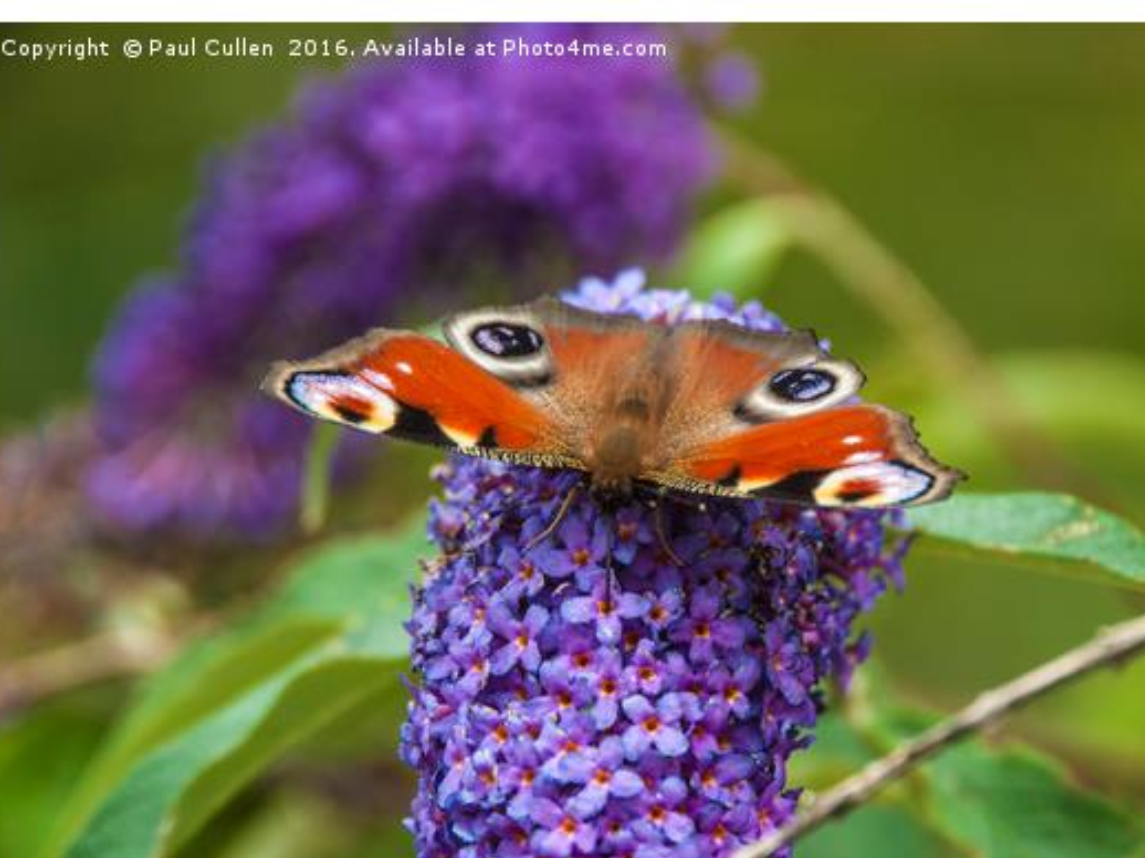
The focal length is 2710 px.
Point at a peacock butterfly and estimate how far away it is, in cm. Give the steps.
Position in the image: (628, 403)
Edge pixels: (284, 363), (960, 476)
Size in the image = √((960 - 284)² + (476 - 363)²) = 685 px
True size ≈ 5.9 cm
Depth = focal length · true size / size in the image = 2710 · 5.9 / 685 = 23.3 cm
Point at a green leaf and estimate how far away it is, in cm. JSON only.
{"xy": [237, 713], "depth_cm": 25.9}
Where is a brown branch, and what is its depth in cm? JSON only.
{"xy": [1011, 702], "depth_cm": 21.0}
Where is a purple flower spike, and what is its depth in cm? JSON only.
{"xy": [622, 675], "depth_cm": 22.1}
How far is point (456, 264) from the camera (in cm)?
33.6
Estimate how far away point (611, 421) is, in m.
0.235
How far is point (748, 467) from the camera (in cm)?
22.3
